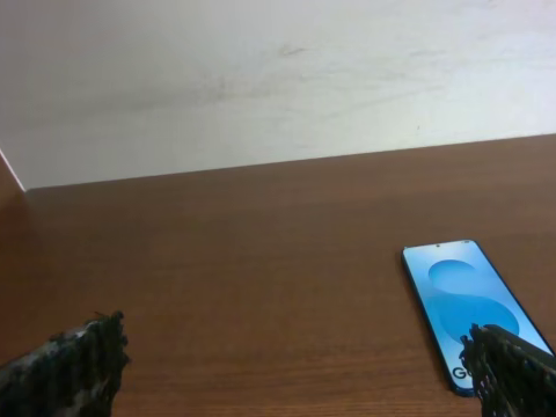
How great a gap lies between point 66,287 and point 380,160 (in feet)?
1.494

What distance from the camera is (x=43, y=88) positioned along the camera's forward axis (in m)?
0.619

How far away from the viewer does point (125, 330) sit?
0.358 meters

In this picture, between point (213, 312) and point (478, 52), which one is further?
point (478, 52)

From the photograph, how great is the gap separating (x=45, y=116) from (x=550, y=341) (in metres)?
0.741

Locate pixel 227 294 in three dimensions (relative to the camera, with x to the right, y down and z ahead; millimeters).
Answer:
(-49, 85, 376)

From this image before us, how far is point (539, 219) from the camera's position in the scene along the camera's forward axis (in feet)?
1.272

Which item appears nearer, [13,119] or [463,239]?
[463,239]

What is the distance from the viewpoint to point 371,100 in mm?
571

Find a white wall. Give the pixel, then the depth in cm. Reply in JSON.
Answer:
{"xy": [302, 81], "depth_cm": 56.8}

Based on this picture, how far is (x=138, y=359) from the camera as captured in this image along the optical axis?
0.325 metres

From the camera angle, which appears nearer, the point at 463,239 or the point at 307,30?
the point at 463,239

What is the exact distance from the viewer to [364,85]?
56.1 cm

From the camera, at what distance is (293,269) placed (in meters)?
0.391

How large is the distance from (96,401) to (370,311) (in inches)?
10.47

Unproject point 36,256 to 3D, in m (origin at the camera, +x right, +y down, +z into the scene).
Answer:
(-0.313, 0.063, 0.507)

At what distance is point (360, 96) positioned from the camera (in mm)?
569

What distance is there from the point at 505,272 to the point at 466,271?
0.123 ft
